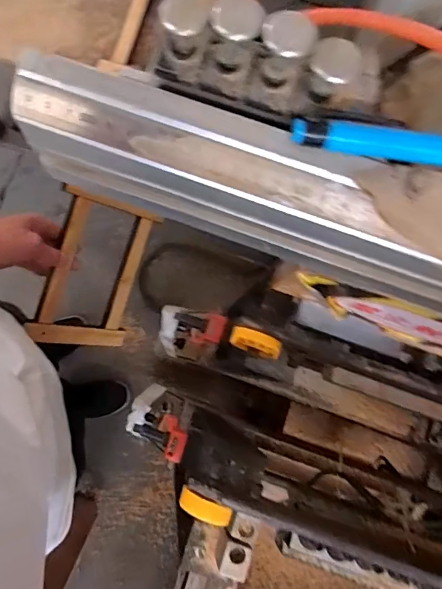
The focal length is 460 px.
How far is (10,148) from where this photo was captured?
147.1cm

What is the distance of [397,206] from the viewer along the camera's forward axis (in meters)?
0.20

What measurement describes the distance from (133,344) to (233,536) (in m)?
1.04

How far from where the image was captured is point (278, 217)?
21.7 centimetres

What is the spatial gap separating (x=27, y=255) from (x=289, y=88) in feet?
1.43

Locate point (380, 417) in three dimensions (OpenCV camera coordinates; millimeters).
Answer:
(303, 233, 936)

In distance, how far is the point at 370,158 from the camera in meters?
0.20

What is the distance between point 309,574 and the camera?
4.729ft

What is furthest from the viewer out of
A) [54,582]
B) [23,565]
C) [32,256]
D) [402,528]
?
[54,582]

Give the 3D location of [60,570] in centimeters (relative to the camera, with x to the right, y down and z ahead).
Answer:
(-28.1, 47.9, 80.0)

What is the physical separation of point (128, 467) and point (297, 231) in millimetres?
1326

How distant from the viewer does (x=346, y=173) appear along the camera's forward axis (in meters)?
0.20

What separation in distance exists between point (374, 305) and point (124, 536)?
1.35 meters

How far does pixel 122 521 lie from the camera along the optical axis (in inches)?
54.69

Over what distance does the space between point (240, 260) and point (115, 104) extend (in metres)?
1.37

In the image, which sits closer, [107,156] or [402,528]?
[107,156]

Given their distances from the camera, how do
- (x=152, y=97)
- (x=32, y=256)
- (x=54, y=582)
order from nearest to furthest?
(x=152, y=97) → (x=32, y=256) → (x=54, y=582)

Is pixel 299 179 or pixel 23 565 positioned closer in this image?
pixel 299 179

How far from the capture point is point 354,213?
0.21 m

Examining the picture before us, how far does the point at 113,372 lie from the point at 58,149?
1247 mm

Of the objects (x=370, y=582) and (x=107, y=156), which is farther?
(x=370, y=582)

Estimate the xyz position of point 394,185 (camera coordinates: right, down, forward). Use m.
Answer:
(0.073, -0.047, 0.202)

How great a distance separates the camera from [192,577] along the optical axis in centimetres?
110.7
